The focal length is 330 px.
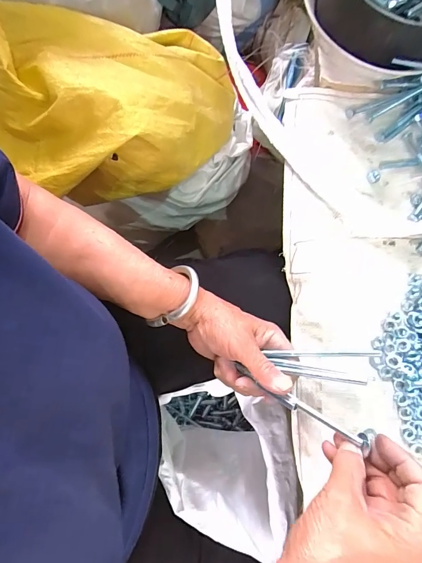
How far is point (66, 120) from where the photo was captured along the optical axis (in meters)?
0.375

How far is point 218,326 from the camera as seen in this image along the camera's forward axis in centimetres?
33.5

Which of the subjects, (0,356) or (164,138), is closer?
(0,356)

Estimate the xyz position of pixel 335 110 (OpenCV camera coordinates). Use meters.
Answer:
(0.155, -0.215, 0.413)

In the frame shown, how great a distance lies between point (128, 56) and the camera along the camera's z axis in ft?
1.403

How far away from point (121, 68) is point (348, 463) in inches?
19.35

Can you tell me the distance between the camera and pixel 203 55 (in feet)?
1.725

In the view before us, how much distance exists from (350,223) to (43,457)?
356 mm

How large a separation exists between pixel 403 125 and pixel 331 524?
424mm

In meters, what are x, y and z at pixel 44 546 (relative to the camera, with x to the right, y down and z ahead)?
(-0.100, 0.156, 0.201)

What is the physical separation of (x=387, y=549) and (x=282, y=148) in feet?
1.219

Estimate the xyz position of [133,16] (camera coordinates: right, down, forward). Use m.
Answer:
(-0.119, -0.406, 0.492)

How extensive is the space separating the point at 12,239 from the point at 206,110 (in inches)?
14.97

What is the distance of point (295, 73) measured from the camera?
0.568 meters

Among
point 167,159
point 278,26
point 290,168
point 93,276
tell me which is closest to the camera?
point 93,276

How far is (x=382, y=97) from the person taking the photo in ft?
1.376

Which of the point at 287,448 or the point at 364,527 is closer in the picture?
the point at 364,527

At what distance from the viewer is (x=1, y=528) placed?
182mm

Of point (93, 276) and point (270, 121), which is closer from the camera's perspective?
point (93, 276)

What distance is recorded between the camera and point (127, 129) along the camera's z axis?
37.8cm

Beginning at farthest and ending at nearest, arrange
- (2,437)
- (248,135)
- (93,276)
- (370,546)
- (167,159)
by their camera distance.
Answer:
(248,135), (167,159), (93,276), (370,546), (2,437)

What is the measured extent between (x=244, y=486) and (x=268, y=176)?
544mm

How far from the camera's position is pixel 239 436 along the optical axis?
599 millimetres
